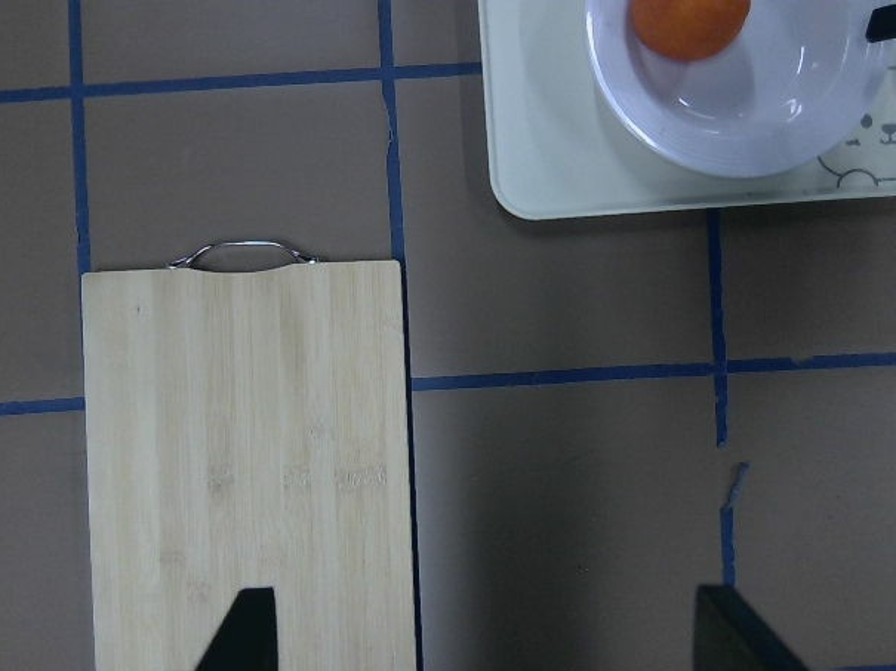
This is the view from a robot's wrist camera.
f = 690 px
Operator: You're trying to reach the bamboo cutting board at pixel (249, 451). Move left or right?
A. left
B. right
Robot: A
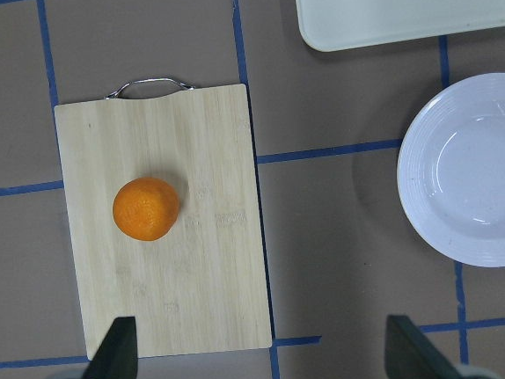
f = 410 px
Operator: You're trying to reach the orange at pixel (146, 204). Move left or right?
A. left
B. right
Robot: A
